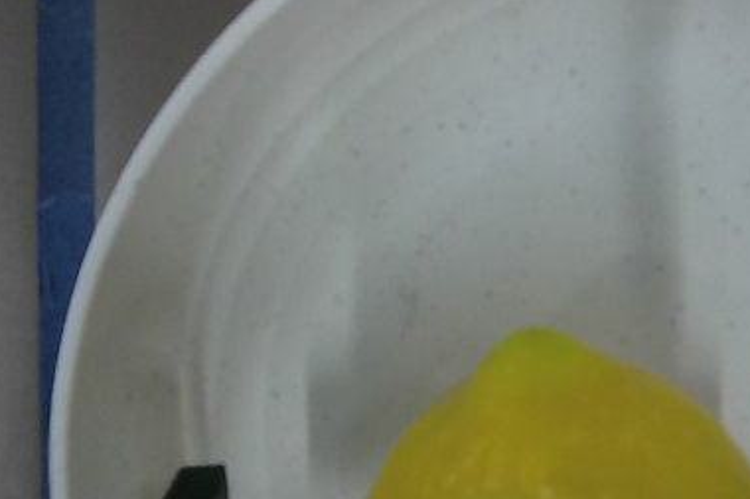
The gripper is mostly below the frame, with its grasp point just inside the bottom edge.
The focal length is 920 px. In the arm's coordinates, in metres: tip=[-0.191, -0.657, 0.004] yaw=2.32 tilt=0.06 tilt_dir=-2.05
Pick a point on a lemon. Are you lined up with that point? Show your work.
Lemon: pixel (579, 496)
Going straight down, the gripper lands at: (501, 480)
Offset right in the image ~ 0.009 m
Offset up in the image ~ 0.018 m
Image right, in the arm's axes = (cos(yaw), sin(yaw)) = (cos(2.32), sin(2.32)) = (-0.681, 0.732)
Image up, in the arm's axes = (-sin(yaw), cos(yaw)) = (-0.732, -0.681)
Move = offset right * image right + offset up * image up = 0.009 * (-0.681, 0.732) + 0.018 * (-0.732, -0.681) = (-0.019, -0.006) m
New position = tip + move = (-0.191, -0.657) + (-0.019, -0.006) = (-0.210, -0.663) m
Distance to move = sqrt((-0.019)**2 + (-0.006)**2) = 0.01992 m
Lined up (within 0.02 m)? 0.01992 < 0.02, so yes
